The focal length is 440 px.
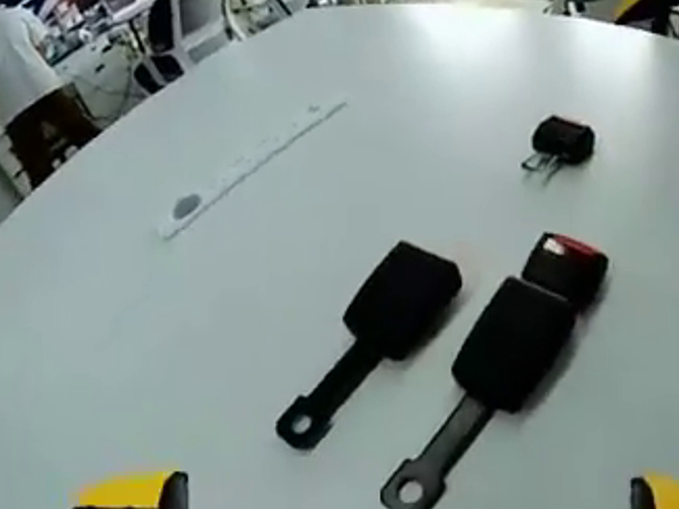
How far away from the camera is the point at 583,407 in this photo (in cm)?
21.4

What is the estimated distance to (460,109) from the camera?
473 millimetres

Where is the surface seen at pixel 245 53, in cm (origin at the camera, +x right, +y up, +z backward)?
(-22.4, 45.3, -91.4)

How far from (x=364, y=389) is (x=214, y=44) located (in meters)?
2.838

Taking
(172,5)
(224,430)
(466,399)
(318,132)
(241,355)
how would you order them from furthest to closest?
1. (172,5)
2. (318,132)
3. (241,355)
4. (224,430)
5. (466,399)

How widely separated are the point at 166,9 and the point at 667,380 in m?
2.893

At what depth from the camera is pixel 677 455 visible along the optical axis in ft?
0.563

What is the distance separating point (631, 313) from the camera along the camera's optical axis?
0.794 feet

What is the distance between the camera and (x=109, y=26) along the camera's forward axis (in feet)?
9.701

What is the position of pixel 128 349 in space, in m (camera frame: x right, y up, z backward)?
(-0.191, -0.082, -0.358)

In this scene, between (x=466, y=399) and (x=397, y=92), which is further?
(x=397, y=92)

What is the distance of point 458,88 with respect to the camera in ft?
1.681

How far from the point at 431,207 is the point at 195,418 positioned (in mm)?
252

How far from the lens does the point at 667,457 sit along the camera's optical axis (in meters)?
0.174

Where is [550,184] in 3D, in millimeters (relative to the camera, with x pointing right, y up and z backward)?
(180, 62, -348)

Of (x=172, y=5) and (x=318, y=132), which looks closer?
(x=318, y=132)

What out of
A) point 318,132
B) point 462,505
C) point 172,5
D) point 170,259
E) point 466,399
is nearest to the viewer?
point 462,505

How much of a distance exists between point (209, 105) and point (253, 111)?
138 millimetres

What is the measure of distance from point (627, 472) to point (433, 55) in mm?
608

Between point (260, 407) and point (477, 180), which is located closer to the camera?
point (260, 407)

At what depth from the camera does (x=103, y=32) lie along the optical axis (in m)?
2.911

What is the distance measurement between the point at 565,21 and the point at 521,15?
0.089 m

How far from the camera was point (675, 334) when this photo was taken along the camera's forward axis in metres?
0.220
